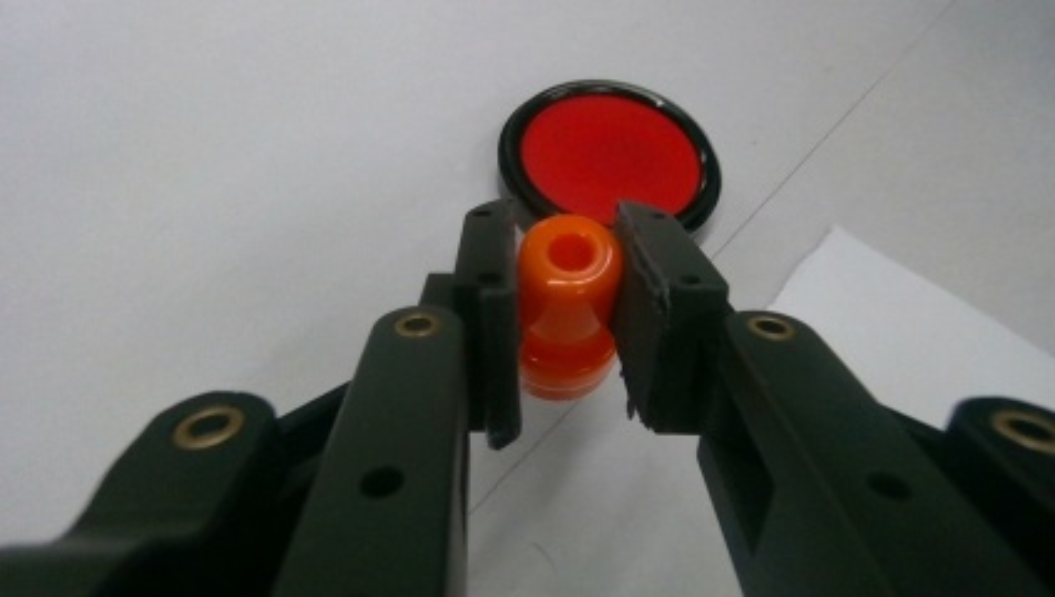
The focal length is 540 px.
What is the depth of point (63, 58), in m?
0.177
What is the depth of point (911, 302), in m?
0.159
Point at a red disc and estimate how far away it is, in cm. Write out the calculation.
Position in the image: (605, 152)
Opposite edges: (525, 130), (697, 188)
Span in pixels = √((697 − 525)² + (188 − 130)²) = 182 px
True span ≈ 5.4 cm
Distance from the camera = focal length × true span ÷ span in pixels = 540 × 5.4 ÷ 182 = 16.0 cm
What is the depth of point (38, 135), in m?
0.160
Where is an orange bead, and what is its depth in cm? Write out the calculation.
Position in the image: (568, 264)
Opposite edges: (569, 215), (569, 399)
Span in pixels = 399 − 215 = 184 px
True span ≈ 3.7 cm
Distance from the camera = focal length × true span ÷ span in pixels = 540 × 3.7 ÷ 184 = 10.9 cm
